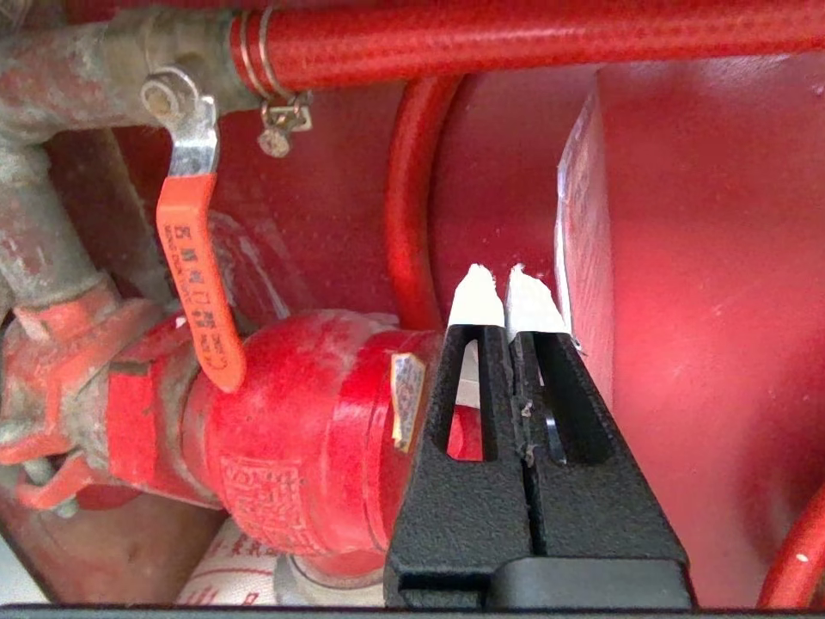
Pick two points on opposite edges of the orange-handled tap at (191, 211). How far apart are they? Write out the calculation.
True size ~ 9.9 cm
Endpoints: (174, 67), (212, 381)
Size in the image = sqrt((212 - 174)**2 + (381 - 67)**2) = 316 px
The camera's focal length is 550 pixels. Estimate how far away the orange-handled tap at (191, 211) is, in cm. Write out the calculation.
Depth = focal length * true size / size in the image = 550 * 9.9 / 316 = 17.2 cm
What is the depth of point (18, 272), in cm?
23.4
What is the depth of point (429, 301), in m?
0.269
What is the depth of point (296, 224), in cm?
29.9
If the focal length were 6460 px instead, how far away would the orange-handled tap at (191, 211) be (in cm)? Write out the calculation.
Depth = focal length * true size / size in the image = 6460 * 9.9 / 316 = 202.4 cm
